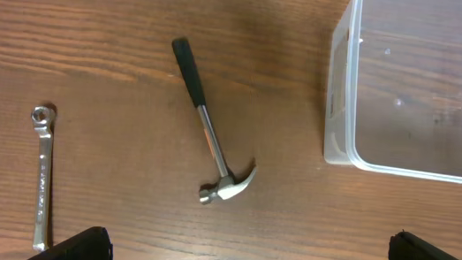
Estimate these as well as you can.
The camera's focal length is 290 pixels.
**Question:** If the wrench near (43, 113) stays put and the hammer near (226, 188) is nudged sideways toward it, is the hammer near (226, 188) nudged left or right?
(a) right
(b) left
**Answer:** (b)

**Question:** Filling the blank in 'the wrench near (43, 113) is to the ___ of the hammer near (226, 188)', which word makes it false, left or right?
(a) right
(b) left
**Answer:** (a)

**Question:** Does a band rising from the image's bottom edge touch the hammer near (226, 188) before it touches the wrench near (43, 113)?
(a) yes
(b) no
**Answer:** (a)

